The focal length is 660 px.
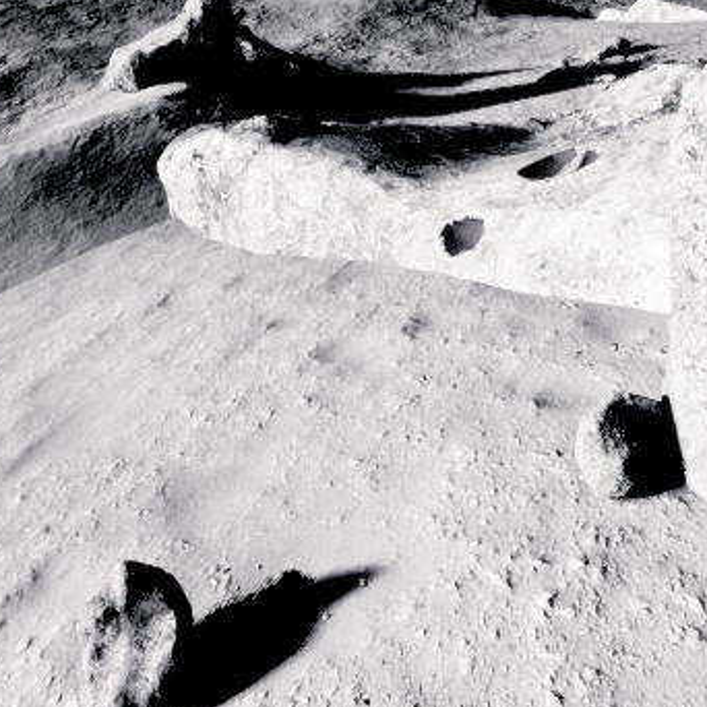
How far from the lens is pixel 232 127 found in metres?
12.7

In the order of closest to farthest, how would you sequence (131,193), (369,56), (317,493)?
(317,493) → (131,193) → (369,56)

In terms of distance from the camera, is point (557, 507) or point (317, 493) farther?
point (317, 493)

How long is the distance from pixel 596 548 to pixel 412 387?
2717 millimetres

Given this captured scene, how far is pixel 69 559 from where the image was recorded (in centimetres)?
577

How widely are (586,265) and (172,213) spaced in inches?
435

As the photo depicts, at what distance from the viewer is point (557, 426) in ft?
15.9

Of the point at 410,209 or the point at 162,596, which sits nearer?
the point at 162,596

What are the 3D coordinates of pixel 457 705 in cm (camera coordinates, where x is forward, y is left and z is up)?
(329, -53, -170)

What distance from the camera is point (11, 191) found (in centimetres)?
1607

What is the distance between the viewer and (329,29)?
43.0 metres

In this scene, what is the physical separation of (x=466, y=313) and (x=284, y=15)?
153 ft

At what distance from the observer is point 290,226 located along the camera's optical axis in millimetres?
11182

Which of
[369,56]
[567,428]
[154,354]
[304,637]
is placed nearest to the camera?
[304,637]

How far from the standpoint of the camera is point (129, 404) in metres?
7.98

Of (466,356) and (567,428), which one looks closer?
(567,428)

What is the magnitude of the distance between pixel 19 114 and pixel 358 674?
2689 centimetres

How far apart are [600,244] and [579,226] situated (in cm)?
41

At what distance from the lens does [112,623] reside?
13.6ft

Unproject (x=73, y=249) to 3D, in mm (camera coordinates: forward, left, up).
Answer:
(14735, 5622, 2221)

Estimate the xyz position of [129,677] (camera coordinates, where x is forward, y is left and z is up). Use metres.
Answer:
(3.99, 1.17, -1.74)

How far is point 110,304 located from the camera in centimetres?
1154

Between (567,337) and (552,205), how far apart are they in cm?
211
